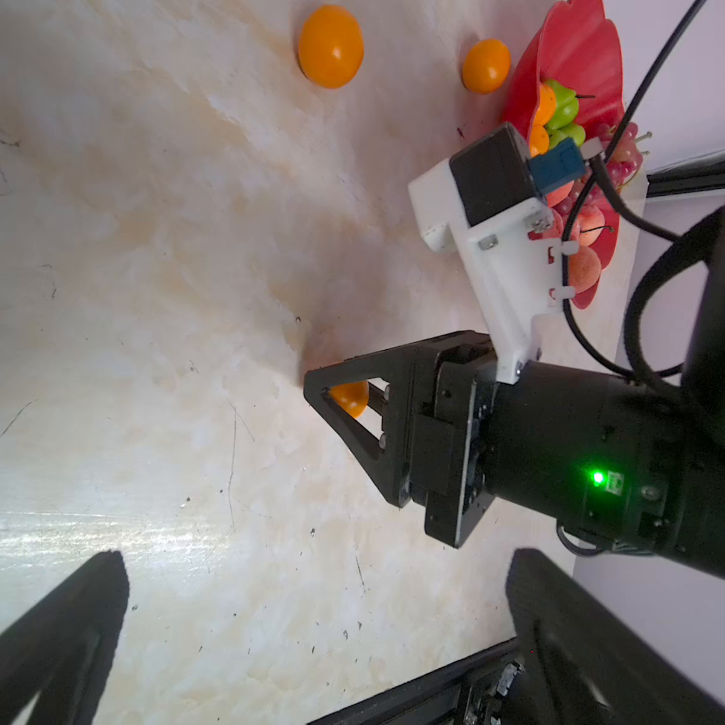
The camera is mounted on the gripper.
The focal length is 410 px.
Operator: The orange at (329, 36) sits on which side of the fingers, left or right?
Robot: right
Operator: How much farther forward along the gripper's axis is the orange at (329, 36) than the fingertips (mm)? Leave out the unit.
Robot: 173
Operator: How much should the hand move up or down, in its own frame, to line up with the orange at (329, 36) (mm)? Leave out the unit. Count up as positive.
Robot: 124
